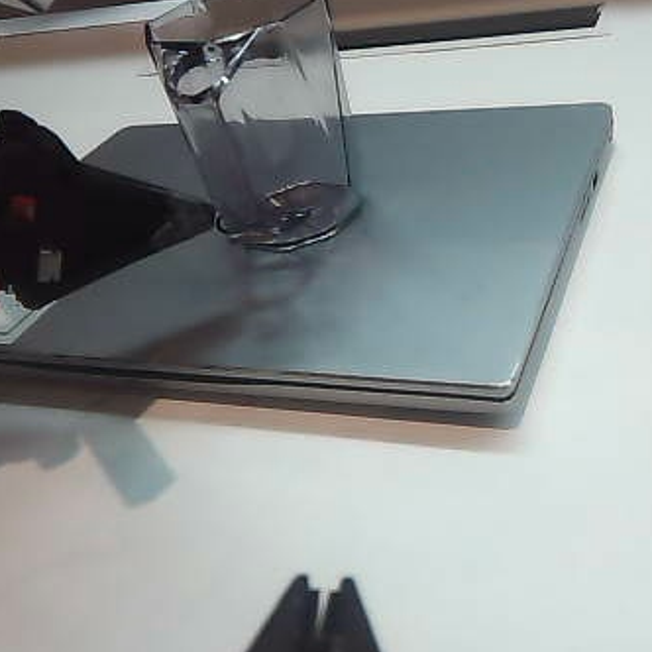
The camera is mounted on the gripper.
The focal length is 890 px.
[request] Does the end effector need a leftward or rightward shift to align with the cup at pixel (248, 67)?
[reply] Left.
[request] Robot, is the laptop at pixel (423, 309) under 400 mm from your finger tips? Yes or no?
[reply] Yes.
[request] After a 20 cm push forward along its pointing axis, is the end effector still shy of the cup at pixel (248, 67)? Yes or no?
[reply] Yes.
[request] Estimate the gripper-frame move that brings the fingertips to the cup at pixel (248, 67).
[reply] 60 mm left, then 35 mm down, then 276 mm forward.
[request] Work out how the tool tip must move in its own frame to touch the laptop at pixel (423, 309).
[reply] 9 mm right, then 116 mm down, then 228 mm forward.
